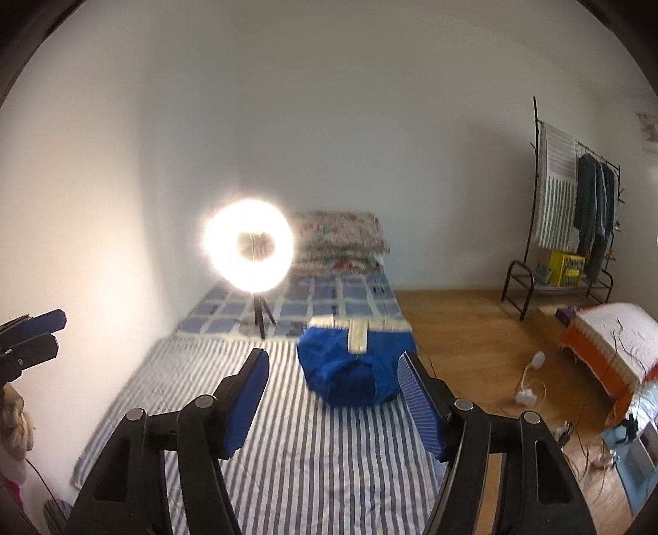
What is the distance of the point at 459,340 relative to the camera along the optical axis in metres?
1.409

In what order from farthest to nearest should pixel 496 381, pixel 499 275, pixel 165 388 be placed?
1. pixel 499 275
2. pixel 496 381
3. pixel 165 388

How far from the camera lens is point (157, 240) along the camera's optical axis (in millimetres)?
900

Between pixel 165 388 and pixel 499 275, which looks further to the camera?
pixel 499 275

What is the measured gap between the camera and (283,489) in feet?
1.321

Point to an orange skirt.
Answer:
[605,350]

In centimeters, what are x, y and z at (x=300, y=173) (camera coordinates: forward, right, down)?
(177.6, -22.8, -83.0)

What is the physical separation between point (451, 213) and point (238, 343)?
1849 mm

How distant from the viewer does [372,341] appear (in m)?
0.699

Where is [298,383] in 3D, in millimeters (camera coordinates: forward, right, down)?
(717, -96, 299)

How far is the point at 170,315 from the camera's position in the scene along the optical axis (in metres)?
1.014

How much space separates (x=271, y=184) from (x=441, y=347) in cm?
164.5

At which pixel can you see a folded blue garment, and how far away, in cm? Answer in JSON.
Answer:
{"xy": [354, 366], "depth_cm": 61.7}

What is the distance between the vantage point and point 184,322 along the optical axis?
40.25 inches

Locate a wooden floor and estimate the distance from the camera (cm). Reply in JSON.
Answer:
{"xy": [465, 325], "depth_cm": 155.8}

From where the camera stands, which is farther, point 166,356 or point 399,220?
point 399,220

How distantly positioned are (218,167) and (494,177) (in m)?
2.165

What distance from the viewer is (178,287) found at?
42.72 inches

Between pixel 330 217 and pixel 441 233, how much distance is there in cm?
98.3

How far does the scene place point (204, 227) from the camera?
4.343 feet
